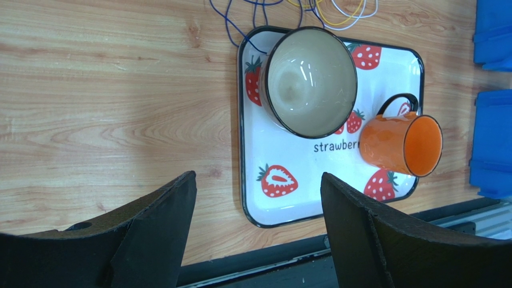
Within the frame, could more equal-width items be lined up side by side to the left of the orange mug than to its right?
yes
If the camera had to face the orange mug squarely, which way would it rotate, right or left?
right
